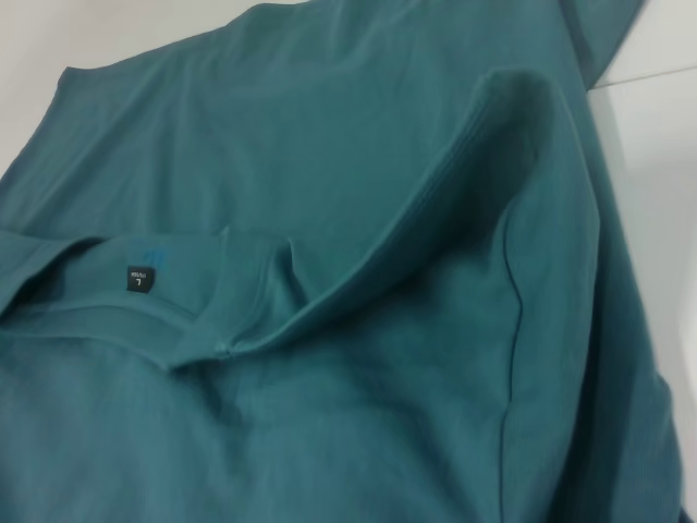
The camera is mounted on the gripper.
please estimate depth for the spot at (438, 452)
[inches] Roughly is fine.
About 9 in.
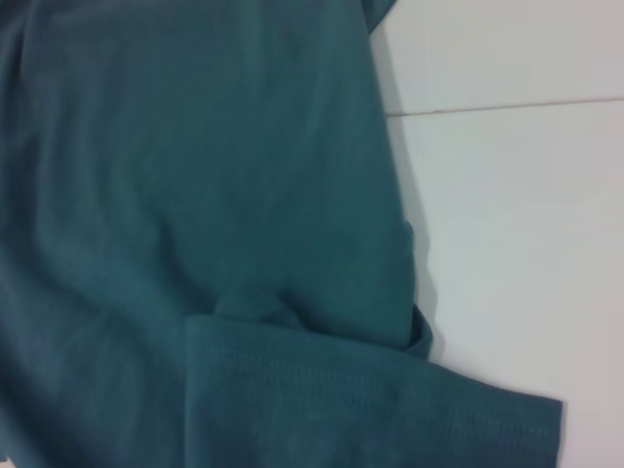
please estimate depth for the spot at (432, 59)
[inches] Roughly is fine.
About 14 in.
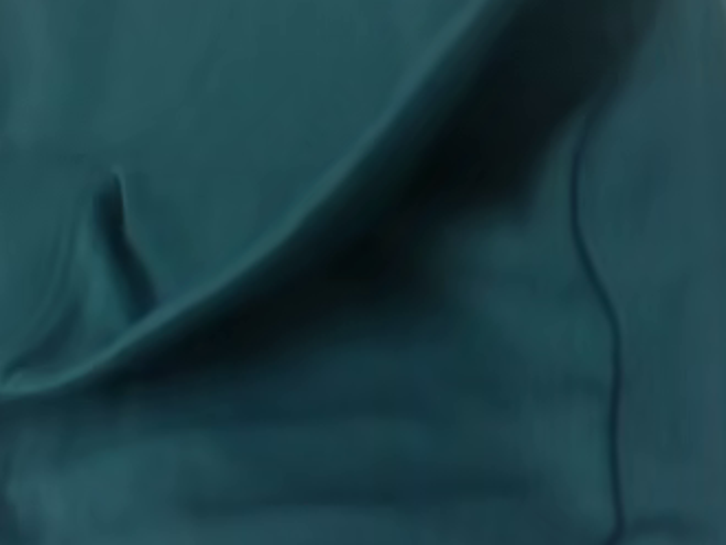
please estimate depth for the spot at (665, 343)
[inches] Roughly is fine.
About 10 in.
